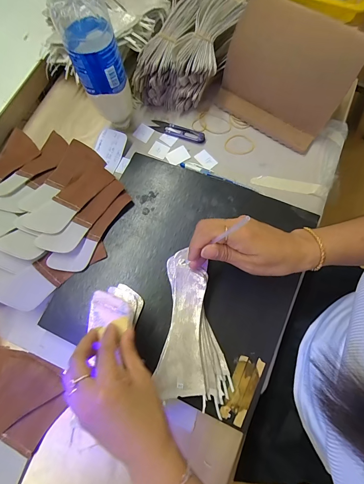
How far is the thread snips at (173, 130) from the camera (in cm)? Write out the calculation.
Edges: (149, 124), (205, 140)
Physical size ~ 10.1 cm
Apparent size = sqrt((205 - 149)**2 + (140 - 124)**2) = 58 px
Focal length ~ 280 px
Depth = focal length * physical size / apparent size = 280 * 10.1 / 58 = 48.8 cm
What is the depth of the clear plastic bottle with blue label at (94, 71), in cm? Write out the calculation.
Edges: (83, 18), (118, 126)
Physical size ~ 16.6 cm
Apparent size = sqrt((118 - 83)**2 + (126 - 18)**2) = 114 px
Depth = focal length * physical size / apparent size = 280 * 16.6 / 114 = 40.8 cm
